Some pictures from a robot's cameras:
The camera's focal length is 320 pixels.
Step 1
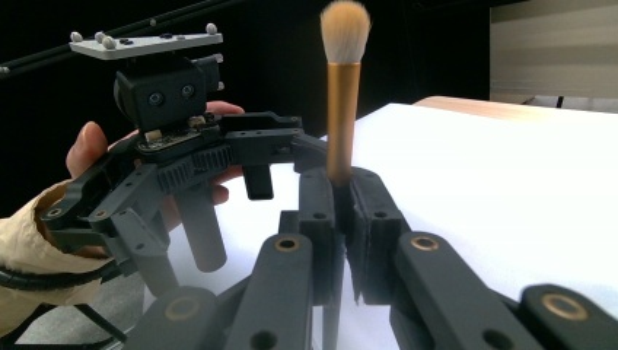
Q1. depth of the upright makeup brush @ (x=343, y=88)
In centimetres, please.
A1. approx. 7.6 cm

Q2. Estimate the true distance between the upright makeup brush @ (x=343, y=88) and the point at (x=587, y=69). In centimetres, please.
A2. approx. 164.5 cm

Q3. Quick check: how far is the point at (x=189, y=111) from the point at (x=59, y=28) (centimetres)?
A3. approx. 103.5 cm

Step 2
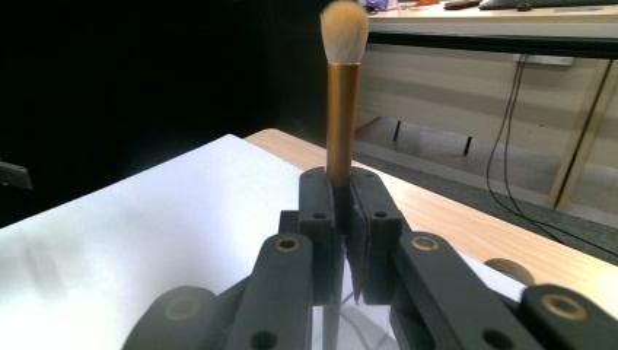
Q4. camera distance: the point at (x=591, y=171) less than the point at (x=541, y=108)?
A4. no

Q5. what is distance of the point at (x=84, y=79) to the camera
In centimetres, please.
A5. approx. 93.5 cm

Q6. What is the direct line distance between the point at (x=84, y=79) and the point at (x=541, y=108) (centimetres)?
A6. approx. 155.9 cm

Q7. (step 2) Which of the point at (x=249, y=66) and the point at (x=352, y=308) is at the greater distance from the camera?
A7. the point at (x=249, y=66)

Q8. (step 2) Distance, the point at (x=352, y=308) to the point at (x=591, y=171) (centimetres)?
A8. approx. 174.4 cm

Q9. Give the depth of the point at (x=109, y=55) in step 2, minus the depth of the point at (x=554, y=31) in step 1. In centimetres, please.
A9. -30.1 cm

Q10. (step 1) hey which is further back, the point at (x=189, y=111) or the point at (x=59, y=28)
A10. the point at (x=59, y=28)

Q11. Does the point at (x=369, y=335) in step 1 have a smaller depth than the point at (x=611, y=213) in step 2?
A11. yes

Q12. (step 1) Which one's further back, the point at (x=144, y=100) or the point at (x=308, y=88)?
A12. the point at (x=308, y=88)

